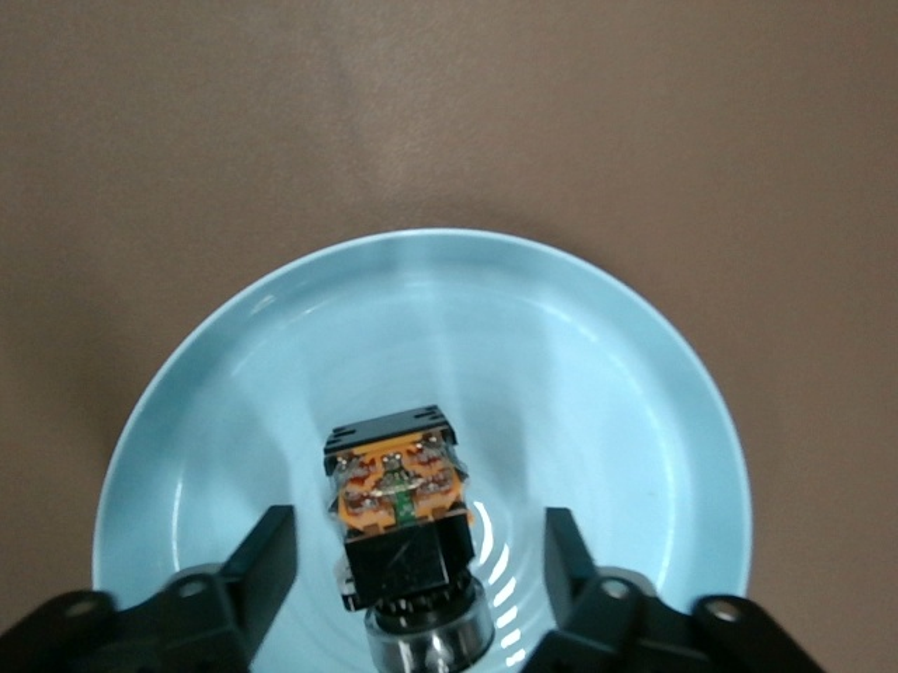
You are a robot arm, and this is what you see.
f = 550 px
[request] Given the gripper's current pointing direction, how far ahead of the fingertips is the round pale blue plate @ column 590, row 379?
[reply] Around 0.5 inches to go.
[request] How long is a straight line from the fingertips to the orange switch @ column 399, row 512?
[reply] About 1.2 inches straight-line.
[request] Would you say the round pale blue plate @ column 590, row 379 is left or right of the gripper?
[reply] Right.
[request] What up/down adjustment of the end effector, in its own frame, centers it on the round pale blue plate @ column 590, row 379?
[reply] It's 2.0 inches up in the gripper's frame.
